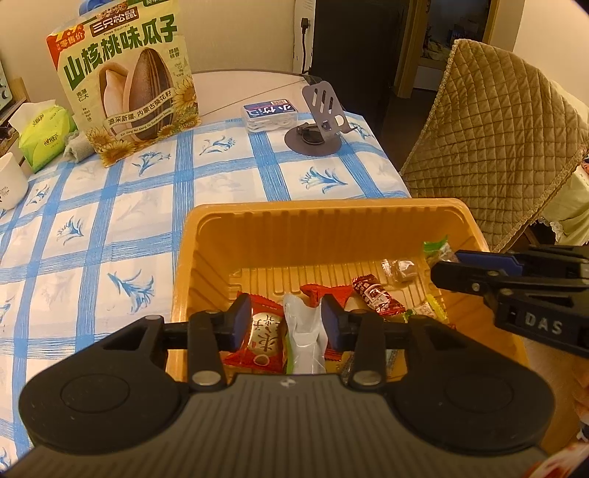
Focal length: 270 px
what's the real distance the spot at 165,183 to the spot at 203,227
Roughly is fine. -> Roughly 165 millimeters.
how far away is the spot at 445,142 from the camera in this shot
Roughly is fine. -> Roughly 627 millimeters.
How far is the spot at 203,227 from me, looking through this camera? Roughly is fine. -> Roughly 227 millimeters.
